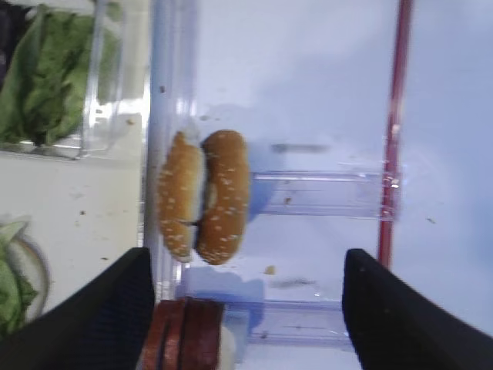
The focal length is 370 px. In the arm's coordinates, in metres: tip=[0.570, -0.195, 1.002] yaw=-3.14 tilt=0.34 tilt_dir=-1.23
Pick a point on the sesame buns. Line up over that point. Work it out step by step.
Sesame buns: pixel (228, 193)
Spot straight below the gripper: (272, 199)
Gap right in the image ~ -0.023 m
Gap up in the image ~ 0.015 m
Image right, in the arm's axes = (cos(yaw), sin(yaw)) = (cos(-3.14), sin(-3.14)) = (-1.000, -0.002)
Image up, in the arm's axes = (-sin(yaw), cos(yaw)) = (0.002, -1.000)
Move = gap right * image right + gap up * image up = -0.023 * (-1.000, -0.002) + 0.015 * (0.002, -1.000) = (0.023, -0.015) m
New position = tip + move = (0.570, -0.195) + (0.023, -0.015) = (0.593, -0.210) m
Length of the move = sqrt(0.023**2 + (-0.015)**2) = 0.027 m
Lined up to begin with (within 0.02 m)? 0.027 >= 0.02, so no
